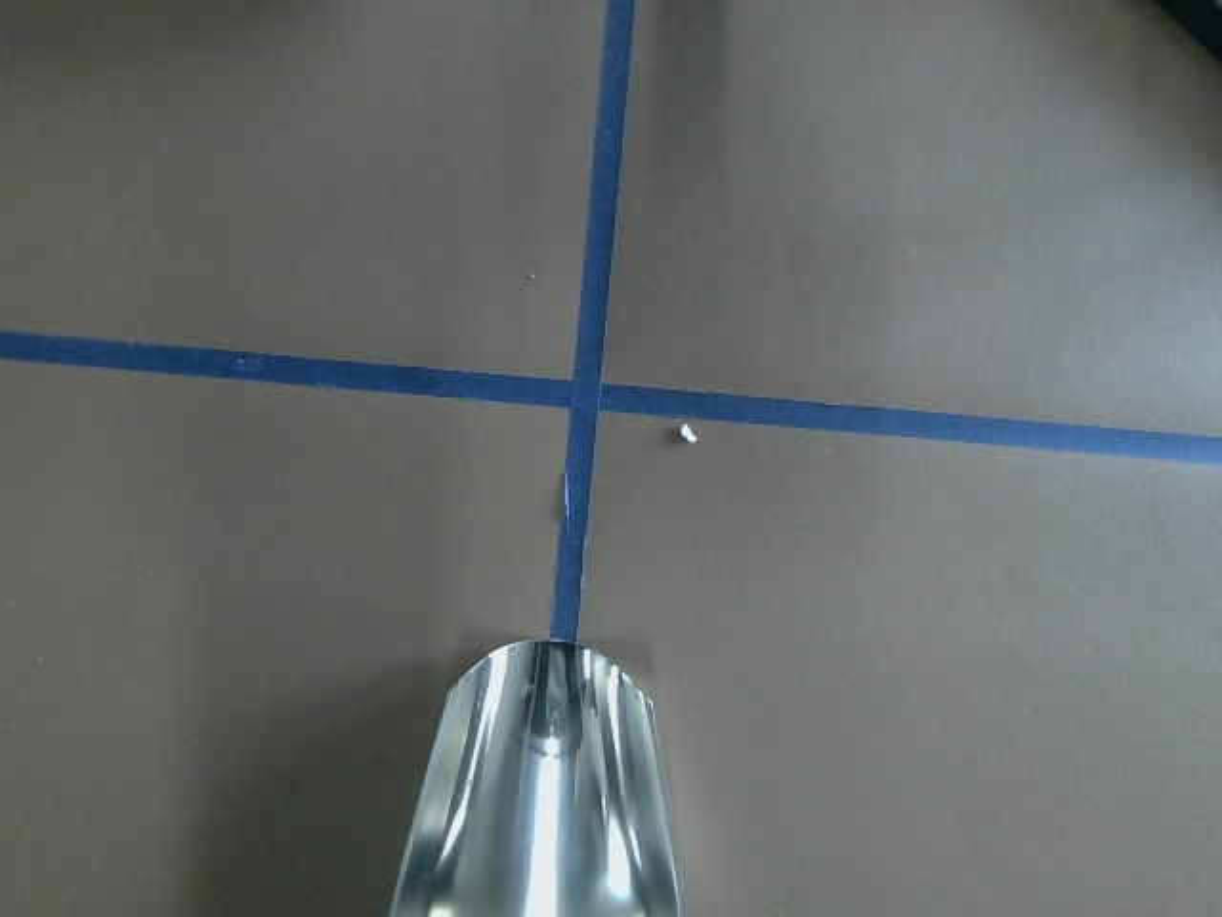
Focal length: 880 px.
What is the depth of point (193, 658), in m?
0.315
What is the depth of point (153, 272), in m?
0.311
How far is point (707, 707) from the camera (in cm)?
32.3
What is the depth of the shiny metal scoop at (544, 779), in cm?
30.4
